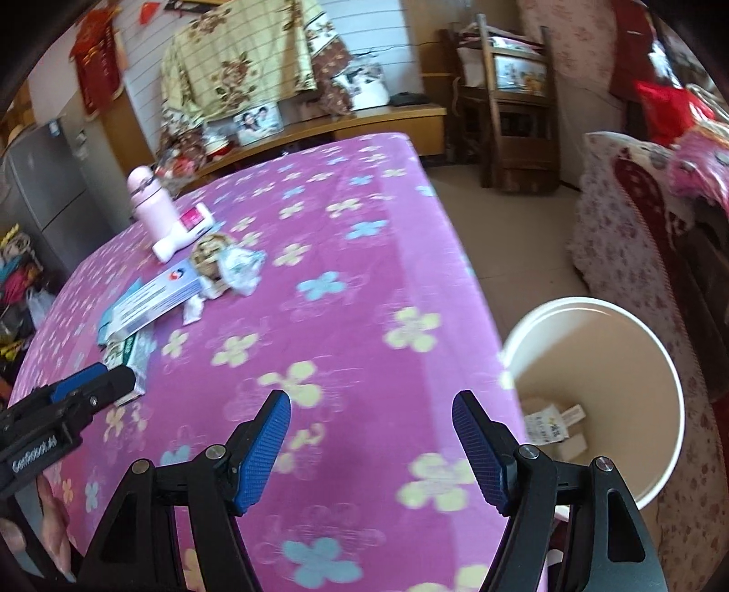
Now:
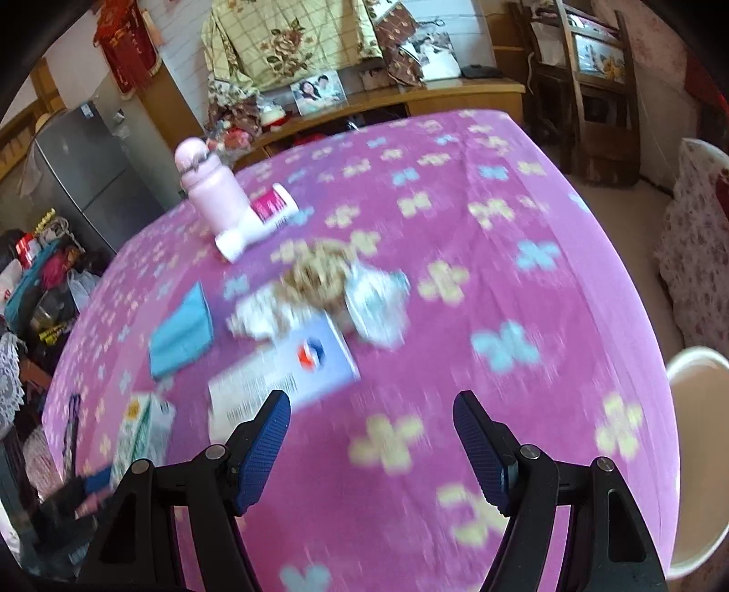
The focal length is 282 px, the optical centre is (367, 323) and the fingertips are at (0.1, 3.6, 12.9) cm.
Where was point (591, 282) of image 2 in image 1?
[407, 241]
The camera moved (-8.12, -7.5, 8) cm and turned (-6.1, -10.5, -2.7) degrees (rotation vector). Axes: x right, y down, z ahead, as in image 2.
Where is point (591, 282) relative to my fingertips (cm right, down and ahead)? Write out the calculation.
Same point in image 1: (407, 241)
Lens distortion: too large to triangulate
Depth: about 16.3 cm
Right of the camera: about 17.1 cm
Down from the camera: about -3.2 cm
From the fingertips = (right, down, depth) - fingertips = (17.1, -3.2, 16.3) - (0.1, 3.6, 12.9) = (17.0, -6.8, 3.4) cm
Between the fingers? no
